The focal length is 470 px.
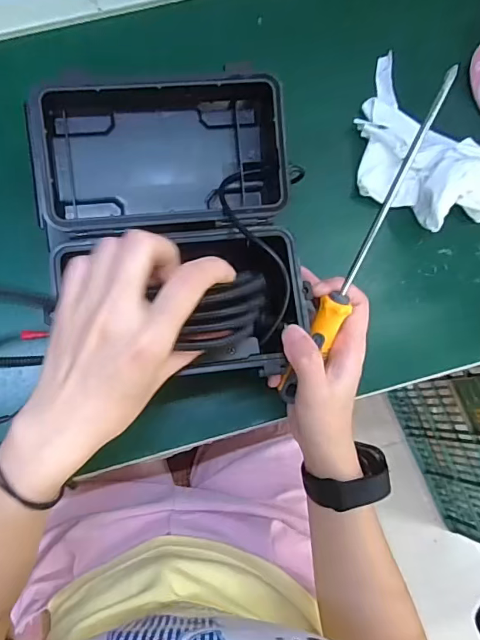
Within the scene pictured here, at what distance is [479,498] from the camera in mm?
976

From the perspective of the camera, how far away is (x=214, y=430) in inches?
15.53

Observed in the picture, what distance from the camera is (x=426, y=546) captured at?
1.13 meters

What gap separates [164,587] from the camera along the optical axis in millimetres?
382

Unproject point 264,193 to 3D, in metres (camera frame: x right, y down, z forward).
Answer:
(0.015, -0.097, 0.380)

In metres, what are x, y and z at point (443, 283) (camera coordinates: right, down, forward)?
(0.180, -0.030, 0.461)

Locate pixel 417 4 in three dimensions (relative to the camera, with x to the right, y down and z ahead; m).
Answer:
(0.161, -0.294, 0.492)

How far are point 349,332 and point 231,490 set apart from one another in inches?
11.19

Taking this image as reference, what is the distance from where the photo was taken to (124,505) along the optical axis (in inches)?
19.06

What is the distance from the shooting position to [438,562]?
1.12m

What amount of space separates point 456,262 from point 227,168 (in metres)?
0.23

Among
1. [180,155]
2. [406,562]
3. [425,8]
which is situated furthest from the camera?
[406,562]

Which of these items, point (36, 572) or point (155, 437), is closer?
point (155, 437)

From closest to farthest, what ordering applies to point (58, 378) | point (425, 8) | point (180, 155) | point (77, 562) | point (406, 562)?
point (58, 378) < point (180, 155) < point (77, 562) < point (425, 8) < point (406, 562)

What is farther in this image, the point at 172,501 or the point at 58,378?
the point at 172,501

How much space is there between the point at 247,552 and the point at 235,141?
0.38m

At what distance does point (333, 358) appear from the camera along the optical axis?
36.0 cm

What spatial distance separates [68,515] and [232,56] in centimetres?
49.5

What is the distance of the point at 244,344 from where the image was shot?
32.9 centimetres

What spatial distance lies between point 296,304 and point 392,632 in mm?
262

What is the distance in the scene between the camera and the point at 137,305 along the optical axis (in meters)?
0.24

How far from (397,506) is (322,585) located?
871mm

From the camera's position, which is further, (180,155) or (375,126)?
(375,126)
